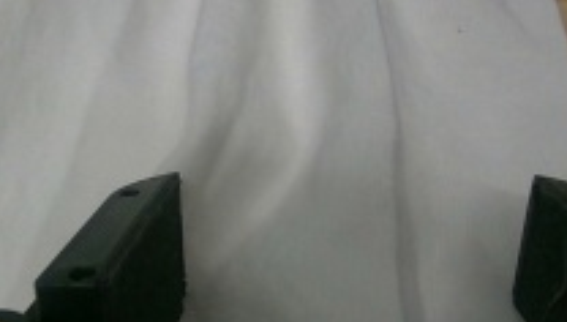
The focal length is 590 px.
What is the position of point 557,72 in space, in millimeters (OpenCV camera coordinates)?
(58, -19, 126)

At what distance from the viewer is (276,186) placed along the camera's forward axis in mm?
107

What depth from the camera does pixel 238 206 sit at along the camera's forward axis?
10.6cm

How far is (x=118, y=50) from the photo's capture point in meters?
0.14

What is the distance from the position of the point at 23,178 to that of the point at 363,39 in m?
0.07

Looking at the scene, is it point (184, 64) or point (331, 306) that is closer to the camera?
point (331, 306)

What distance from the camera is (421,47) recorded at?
0.425 ft

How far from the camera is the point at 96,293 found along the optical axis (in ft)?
0.22

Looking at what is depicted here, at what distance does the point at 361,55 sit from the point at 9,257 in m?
0.08

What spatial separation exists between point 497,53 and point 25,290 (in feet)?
0.34

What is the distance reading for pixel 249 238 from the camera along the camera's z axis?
0.10 metres

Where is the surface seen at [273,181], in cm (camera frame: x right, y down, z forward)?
(-0.2, 0.4, 10.8)

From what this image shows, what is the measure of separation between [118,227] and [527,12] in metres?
0.11

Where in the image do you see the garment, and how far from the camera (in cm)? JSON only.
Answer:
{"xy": [290, 110], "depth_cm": 11.9}

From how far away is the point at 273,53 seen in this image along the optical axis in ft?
0.43

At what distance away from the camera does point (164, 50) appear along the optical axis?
134 mm
